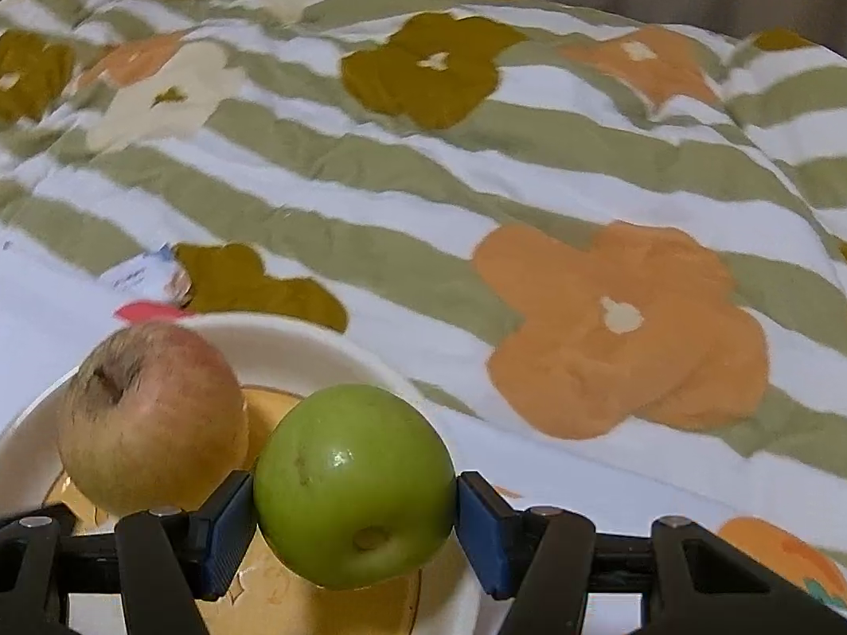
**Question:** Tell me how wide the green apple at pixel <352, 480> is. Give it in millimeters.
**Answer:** I'd estimate 45 millimeters.

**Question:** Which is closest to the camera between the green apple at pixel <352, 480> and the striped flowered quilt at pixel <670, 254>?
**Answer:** The green apple is closer.

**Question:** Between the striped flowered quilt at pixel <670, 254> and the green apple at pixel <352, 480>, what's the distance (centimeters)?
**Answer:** Around 49.9 centimeters.

